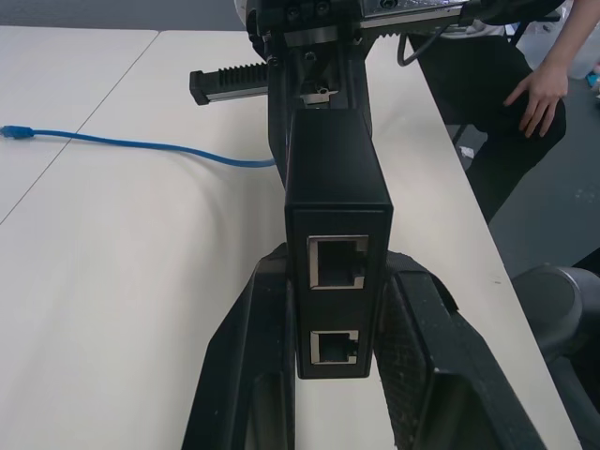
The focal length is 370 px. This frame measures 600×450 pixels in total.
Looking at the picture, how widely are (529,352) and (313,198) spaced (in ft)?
0.70

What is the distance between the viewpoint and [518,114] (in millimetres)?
871

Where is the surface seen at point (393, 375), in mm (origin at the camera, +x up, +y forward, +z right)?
(-30, 73, 19)

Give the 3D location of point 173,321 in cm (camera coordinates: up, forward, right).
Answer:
(-5.8, 22.5, -7.7)

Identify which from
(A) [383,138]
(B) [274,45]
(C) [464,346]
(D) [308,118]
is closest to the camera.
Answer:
(C) [464,346]

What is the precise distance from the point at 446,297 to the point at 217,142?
31.5 cm

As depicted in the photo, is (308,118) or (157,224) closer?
(308,118)

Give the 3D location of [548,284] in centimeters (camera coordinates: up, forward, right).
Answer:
(-6.0, 37.5, 25.5)

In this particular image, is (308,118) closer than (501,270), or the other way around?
(308,118)

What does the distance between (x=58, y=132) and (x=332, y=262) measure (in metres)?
0.39

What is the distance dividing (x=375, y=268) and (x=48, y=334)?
22.6 centimetres

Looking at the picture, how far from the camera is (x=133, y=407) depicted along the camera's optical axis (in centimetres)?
19.0

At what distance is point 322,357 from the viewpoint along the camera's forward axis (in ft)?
0.29

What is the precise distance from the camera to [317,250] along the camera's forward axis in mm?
74

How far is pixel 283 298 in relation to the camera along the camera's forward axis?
0.235ft

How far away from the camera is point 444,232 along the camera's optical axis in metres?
0.28

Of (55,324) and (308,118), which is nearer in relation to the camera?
(308,118)

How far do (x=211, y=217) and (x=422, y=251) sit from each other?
15.9cm

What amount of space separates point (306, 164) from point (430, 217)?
23.2cm

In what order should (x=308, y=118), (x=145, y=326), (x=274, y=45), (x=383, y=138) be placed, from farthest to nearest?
(x=383, y=138) > (x=145, y=326) > (x=274, y=45) > (x=308, y=118)

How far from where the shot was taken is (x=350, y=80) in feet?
0.47

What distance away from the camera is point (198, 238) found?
0.27 metres

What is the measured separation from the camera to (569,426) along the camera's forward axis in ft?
0.62
